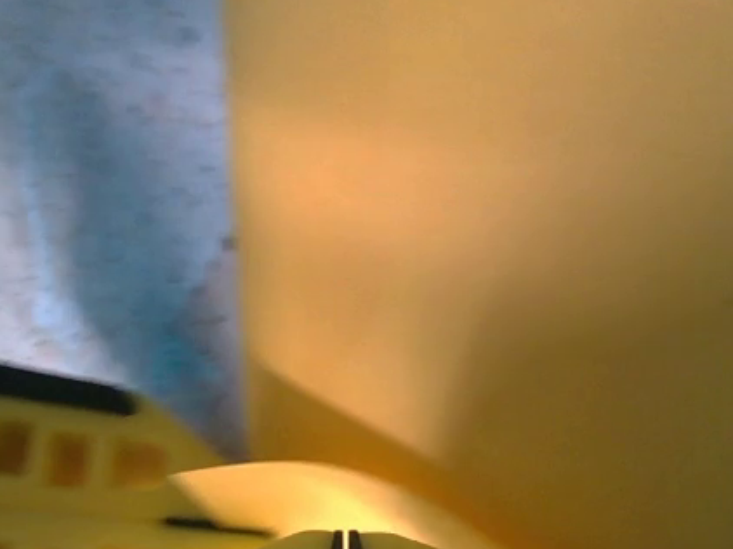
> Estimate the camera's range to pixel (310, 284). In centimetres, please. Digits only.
11.2
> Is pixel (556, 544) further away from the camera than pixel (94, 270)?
no
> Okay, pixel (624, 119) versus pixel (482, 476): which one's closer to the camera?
pixel (624, 119)
